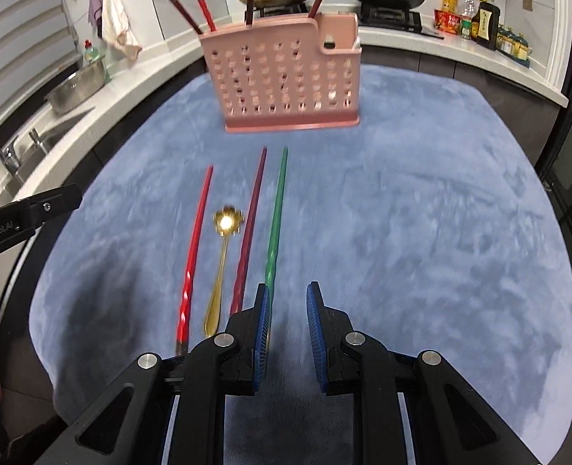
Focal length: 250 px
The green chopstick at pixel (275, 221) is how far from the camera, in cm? About 22.7 cm.
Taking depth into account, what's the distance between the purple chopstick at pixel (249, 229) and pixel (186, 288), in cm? About 7.7 cm.
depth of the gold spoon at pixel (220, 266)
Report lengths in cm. About 21.1 cm.
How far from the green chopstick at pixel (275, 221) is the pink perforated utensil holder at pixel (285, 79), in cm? About 17.3 cm.
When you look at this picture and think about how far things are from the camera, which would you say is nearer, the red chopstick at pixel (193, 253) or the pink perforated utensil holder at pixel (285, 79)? The red chopstick.
